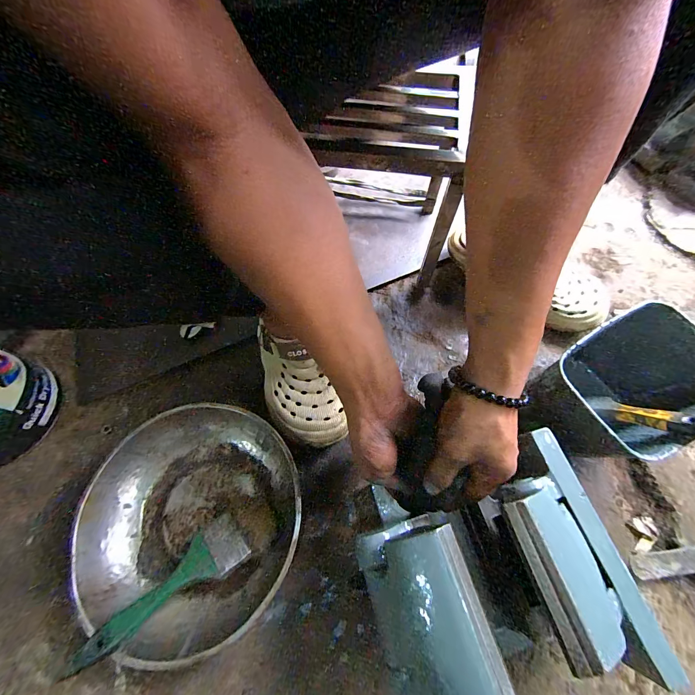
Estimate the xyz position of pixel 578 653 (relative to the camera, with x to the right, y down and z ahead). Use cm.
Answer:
(15.2, 20.2, 20.3)

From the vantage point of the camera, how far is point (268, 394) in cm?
42.7

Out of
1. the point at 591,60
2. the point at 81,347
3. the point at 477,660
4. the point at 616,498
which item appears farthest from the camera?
the point at 81,347

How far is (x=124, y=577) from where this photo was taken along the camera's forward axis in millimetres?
363

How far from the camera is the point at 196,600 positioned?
36.2 cm

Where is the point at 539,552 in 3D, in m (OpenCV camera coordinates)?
(0.140, 0.150, 0.226)

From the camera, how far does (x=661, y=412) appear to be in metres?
0.30

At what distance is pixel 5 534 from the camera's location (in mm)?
410

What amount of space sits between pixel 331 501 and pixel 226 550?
0.435 ft

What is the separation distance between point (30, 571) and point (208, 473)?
251mm

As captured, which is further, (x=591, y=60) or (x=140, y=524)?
(x=140, y=524)

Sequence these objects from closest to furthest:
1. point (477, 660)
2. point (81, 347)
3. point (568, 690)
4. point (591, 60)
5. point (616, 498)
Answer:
point (591, 60)
point (477, 660)
point (568, 690)
point (616, 498)
point (81, 347)

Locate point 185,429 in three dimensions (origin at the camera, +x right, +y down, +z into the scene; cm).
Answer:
(-22.4, 11.3, 42.6)

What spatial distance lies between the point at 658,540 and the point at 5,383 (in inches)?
33.32

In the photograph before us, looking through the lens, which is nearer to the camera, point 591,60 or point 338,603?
point 591,60

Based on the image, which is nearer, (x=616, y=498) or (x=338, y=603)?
(x=338, y=603)

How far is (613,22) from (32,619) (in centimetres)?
75.1

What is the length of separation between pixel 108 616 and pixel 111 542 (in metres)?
0.07

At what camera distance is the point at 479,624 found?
0.21 metres

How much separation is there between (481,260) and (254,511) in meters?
0.37

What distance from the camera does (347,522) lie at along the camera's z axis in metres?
0.40

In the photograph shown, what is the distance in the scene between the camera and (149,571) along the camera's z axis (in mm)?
376

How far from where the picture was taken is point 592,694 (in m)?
0.33
